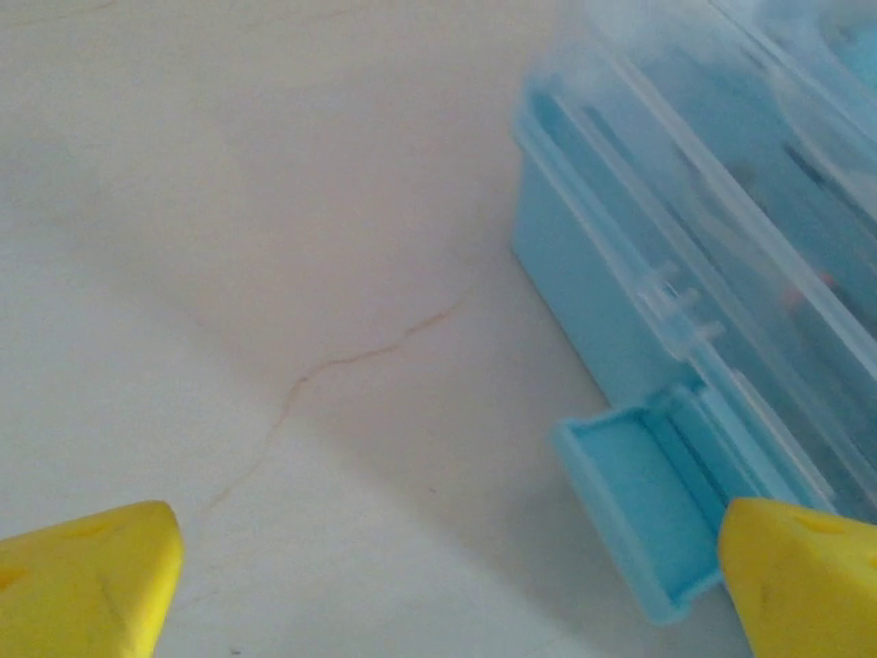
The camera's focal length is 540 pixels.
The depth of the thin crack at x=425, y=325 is 8.5 inches.
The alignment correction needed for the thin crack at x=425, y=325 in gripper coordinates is 0.3 inches left and 0.8 inches down.
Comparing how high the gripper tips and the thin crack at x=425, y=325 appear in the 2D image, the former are lower.
